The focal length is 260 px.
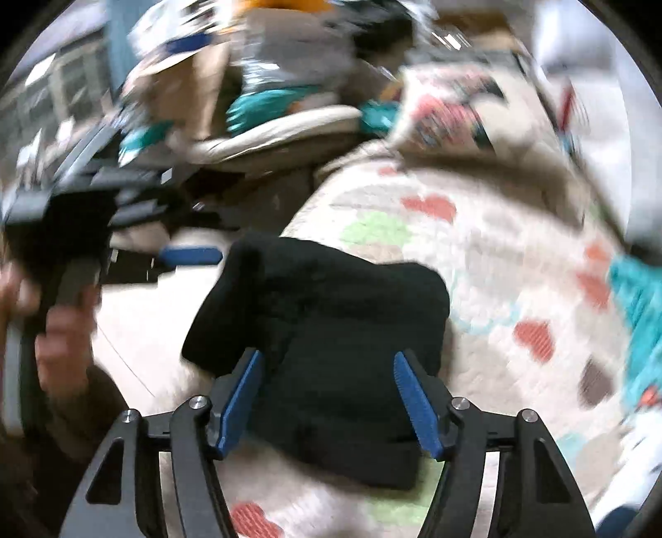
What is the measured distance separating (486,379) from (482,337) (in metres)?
0.047

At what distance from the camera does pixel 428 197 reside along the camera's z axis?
1.246 ft

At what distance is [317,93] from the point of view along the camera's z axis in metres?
0.596

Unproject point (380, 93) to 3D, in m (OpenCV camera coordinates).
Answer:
(0.169, -0.619, 0.645)

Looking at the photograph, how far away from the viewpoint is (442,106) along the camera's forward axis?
350mm

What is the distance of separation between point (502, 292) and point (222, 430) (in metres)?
0.310

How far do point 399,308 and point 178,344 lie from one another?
70.4cm

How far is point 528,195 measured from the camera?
1.164 feet

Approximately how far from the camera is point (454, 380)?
19.9 centimetres

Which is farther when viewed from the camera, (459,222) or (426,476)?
(459,222)

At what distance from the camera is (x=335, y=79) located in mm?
610

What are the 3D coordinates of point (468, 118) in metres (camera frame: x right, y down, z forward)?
(0.252, -0.295, 0.331)

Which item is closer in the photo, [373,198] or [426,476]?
[426,476]

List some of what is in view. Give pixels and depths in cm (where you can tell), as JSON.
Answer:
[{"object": "black pants", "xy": [331, 331]}, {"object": "patterned blanket", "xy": [475, 257], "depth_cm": 29.2}]

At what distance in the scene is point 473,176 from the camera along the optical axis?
396 millimetres

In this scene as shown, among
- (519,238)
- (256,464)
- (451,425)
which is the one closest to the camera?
(451,425)

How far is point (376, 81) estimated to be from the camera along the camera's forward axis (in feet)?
2.103

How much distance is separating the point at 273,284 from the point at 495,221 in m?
0.351
